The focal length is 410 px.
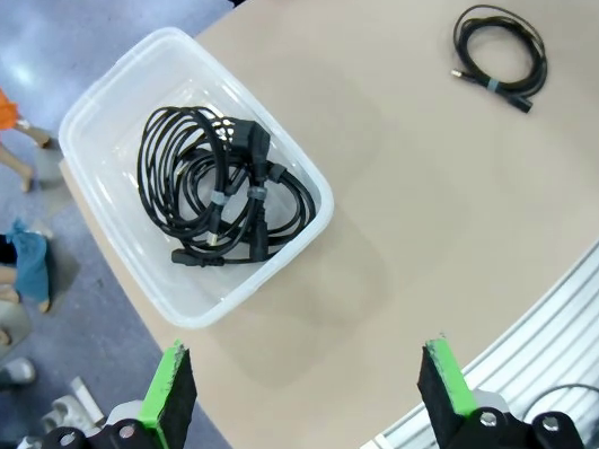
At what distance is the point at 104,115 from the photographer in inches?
19.33

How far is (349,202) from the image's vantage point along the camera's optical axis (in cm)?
49.2

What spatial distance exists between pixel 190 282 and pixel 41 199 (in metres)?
1.58

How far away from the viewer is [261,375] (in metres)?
0.47

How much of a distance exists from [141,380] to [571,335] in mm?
1401

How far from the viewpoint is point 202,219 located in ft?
1.41

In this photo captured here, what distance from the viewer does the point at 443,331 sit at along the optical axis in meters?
0.44

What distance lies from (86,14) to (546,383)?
2.49 metres

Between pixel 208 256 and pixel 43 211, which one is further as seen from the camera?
pixel 43 211

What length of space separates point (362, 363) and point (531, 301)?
0.22 m

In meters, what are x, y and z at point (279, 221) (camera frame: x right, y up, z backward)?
(-0.025, 0.004, -0.496)

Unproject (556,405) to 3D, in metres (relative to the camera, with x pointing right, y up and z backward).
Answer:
(0.415, -0.286, -0.522)

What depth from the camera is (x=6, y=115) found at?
1350 millimetres

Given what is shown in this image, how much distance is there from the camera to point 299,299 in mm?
480

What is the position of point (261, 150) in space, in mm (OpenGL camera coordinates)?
(-39, 76, -416)

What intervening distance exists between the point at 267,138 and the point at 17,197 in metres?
1.84

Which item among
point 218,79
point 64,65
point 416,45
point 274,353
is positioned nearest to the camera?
point 218,79

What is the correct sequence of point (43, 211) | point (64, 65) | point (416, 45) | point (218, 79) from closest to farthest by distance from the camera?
point (218, 79)
point (416, 45)
point (43, 211)
point (64, 65)

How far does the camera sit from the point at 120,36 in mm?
1753

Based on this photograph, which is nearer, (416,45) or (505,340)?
(416,45)

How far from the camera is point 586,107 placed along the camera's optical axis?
1.514 feet

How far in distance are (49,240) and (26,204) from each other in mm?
262
